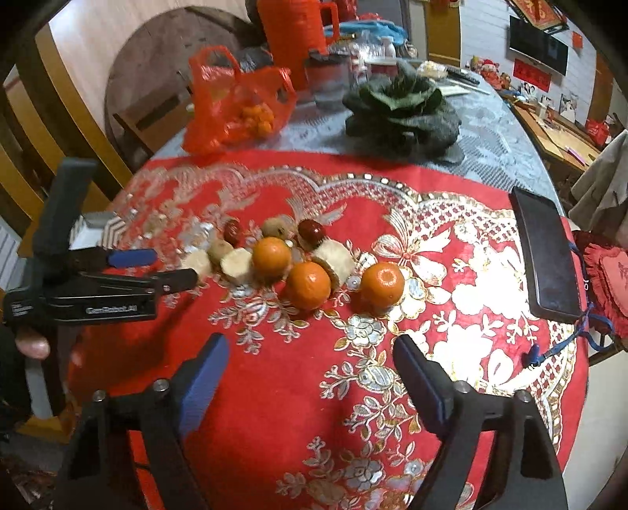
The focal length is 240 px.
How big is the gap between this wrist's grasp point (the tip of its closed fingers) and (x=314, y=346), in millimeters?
48

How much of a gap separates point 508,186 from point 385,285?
247 mm

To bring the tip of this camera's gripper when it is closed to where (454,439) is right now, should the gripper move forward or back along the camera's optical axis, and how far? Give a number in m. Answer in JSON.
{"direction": "back", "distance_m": 0.083}

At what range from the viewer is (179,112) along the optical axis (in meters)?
0.750

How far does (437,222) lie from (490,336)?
0.386 feet

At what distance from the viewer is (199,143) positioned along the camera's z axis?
0.349 meters

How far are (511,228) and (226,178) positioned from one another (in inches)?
14.33

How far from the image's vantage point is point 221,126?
0.951 feet

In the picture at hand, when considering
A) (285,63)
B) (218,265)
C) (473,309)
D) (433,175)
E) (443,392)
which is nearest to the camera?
(443,392)

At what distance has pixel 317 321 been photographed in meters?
0.182

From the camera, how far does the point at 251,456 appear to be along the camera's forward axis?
0.135m

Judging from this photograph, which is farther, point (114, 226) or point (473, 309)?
point (114, 226)

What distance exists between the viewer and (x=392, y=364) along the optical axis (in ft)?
0.506

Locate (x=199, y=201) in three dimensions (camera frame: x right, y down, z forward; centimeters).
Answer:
(-15.1, -9.5, 29.7)

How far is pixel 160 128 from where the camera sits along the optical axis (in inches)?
27.40

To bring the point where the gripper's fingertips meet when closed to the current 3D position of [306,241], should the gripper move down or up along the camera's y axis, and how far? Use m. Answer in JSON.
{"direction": "up", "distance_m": 0.063}

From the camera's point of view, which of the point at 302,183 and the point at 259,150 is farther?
the point at 259,150

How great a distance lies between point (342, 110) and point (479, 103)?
346mm

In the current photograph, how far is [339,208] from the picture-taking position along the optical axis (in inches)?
9.34

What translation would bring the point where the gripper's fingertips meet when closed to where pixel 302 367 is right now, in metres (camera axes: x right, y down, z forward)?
(-0.007, 0.035, 0.037)

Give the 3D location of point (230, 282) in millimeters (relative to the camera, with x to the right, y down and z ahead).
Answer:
(-73, 12, 217)

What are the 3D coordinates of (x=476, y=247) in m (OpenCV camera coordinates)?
(0.155, -0.021, 0.185)

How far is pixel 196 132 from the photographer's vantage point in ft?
1.078

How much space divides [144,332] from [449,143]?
1.417 feet

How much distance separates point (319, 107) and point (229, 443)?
519 millimetres

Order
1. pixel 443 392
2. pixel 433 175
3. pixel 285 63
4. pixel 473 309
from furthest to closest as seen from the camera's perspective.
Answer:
pixel 285 63, pixel 433 175, pixel 473 309, pixel 443 392

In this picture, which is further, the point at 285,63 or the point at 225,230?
the point at 285,63
